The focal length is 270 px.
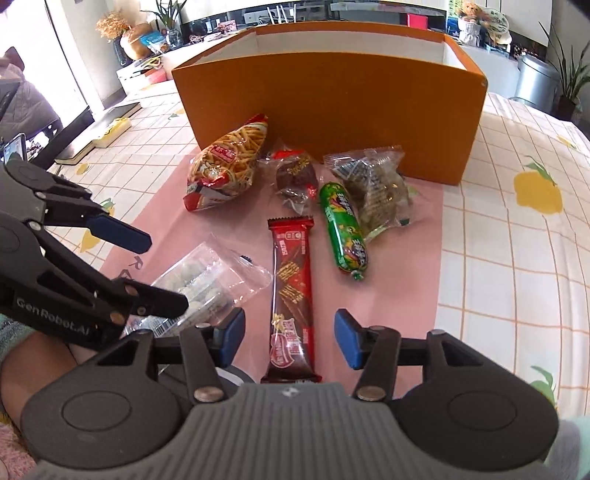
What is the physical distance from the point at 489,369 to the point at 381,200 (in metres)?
0.15

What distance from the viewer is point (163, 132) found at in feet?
1.25

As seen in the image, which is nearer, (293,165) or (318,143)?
(293,165)

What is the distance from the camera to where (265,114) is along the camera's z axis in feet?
0.78

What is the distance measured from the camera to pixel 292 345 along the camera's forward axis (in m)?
0.15

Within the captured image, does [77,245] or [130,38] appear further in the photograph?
[130,38]

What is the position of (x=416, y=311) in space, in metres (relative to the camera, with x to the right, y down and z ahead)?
(0.083, 0.042, 0.169)

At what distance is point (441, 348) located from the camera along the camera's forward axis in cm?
7.3

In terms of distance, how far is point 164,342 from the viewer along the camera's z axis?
0.08m

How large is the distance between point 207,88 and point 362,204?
0.609 ft

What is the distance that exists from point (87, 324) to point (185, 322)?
9.8 cm

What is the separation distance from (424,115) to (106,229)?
258 millimetres

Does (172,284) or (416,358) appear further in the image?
(172,284)

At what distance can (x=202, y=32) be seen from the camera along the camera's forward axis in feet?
5.32

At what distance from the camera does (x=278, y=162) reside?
0.699 ft

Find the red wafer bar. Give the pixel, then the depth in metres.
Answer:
[293,292], 0.174 metres

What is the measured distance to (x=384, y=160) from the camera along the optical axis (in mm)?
192

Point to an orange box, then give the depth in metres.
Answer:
[332, 111], 0.216 metres

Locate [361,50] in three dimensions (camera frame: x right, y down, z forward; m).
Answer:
(0.100, -0.287, 0.316)

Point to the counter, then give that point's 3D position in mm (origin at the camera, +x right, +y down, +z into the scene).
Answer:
[516,259], at (189, 9, 175)
